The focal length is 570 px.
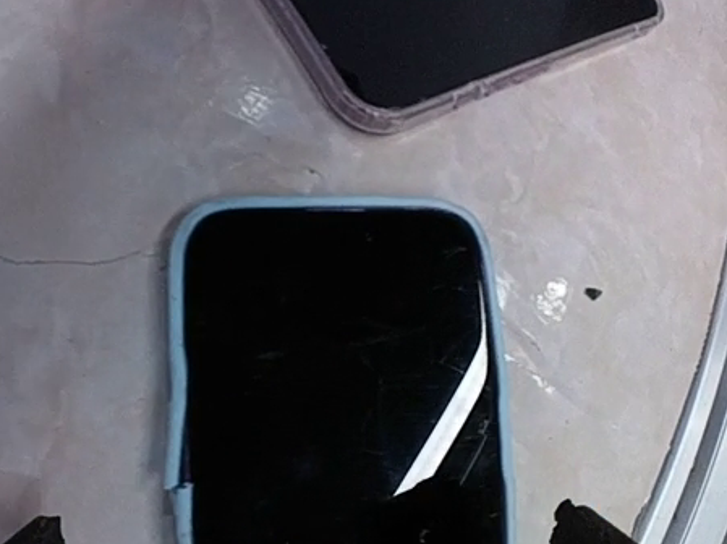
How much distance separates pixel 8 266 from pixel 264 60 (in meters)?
0.085

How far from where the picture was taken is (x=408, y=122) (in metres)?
0.148

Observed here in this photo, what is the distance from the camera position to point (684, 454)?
155mm

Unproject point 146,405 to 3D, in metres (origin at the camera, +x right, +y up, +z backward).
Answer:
(-0.048, -0.030, -0.119)

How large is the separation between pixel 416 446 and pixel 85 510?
76 millimetres

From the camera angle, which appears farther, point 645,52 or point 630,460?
point 645,52

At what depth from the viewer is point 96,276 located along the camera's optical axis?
0.400ft

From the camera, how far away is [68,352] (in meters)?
0.116

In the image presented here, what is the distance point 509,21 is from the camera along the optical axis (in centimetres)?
16.3

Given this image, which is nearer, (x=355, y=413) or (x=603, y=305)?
(x=355, y=413)

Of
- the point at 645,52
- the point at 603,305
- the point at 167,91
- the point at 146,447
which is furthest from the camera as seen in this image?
the point at 645,52

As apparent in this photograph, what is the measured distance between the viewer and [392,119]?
5.63 inches

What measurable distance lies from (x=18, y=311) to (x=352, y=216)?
81 mm

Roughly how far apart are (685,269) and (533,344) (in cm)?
6.9

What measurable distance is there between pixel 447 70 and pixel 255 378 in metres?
0.097

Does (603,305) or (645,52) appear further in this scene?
(645,52)

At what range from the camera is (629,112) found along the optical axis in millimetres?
179

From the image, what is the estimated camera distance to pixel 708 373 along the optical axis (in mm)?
164

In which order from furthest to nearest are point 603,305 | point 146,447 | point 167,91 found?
point 603,305 > point 167,91 > point 146,447

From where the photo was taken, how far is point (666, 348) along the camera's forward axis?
0.161 metres

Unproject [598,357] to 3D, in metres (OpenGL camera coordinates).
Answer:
(0.067, -0.024, -0.153)

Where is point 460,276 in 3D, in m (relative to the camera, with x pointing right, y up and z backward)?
(0.023, -0.001, -0.136)

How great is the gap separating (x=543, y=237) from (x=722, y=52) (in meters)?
0.152
